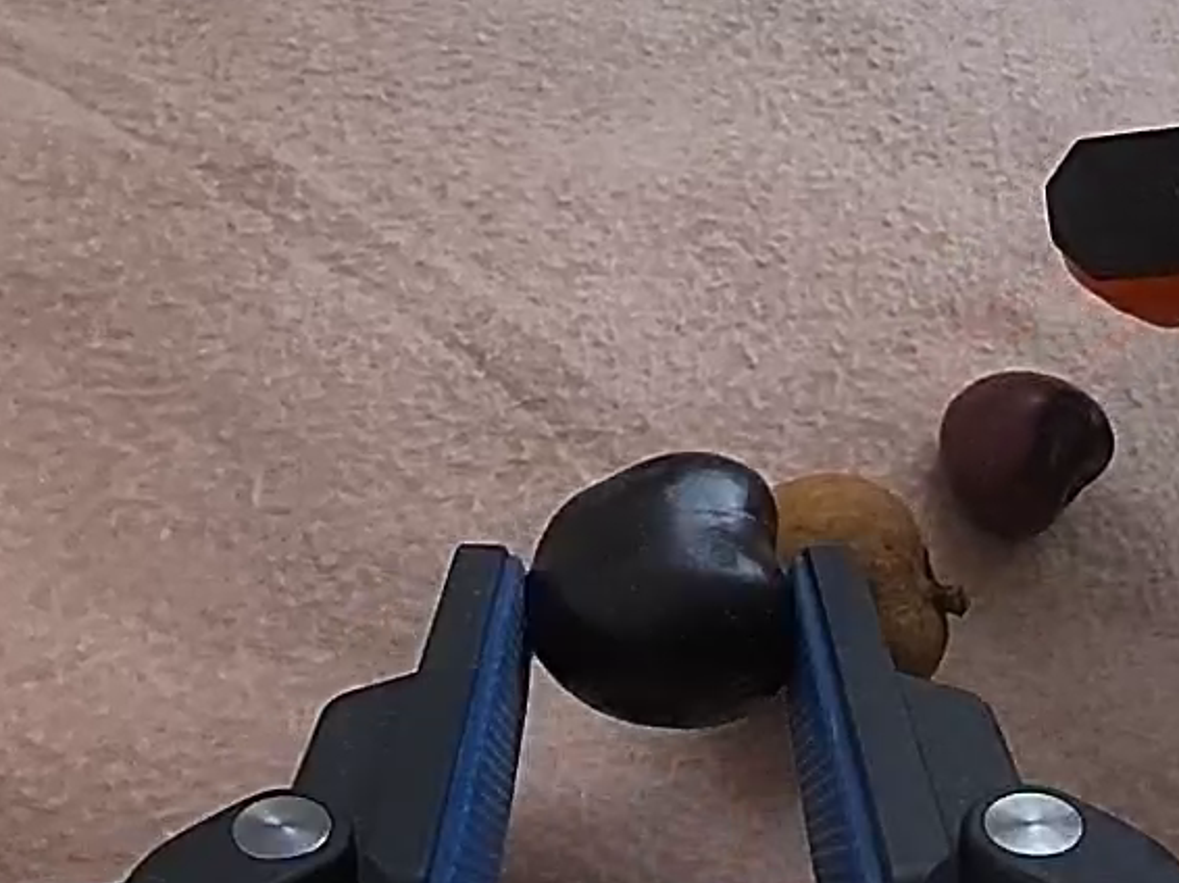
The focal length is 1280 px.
Packing a shelf left to right in the order shown in the photo, does the dark plum seen at x=655, y=590 go in after or before the reddish fruit seen at x=1019, y=448?
Answer: before
If the image were rotated 180 degrees, which side of the dark plum seen at x=655, y=590 would the reddish fruit seen at x=1019, y=448 be on, right or left?
Answer: left
If the camera faces along -z, as in OpenGL, which would have the smaller z coordinate, the reddish fruit seen at x=1019, y=448 or the dark plum seen at x=655, y=590?
Answer: the reddish fruit
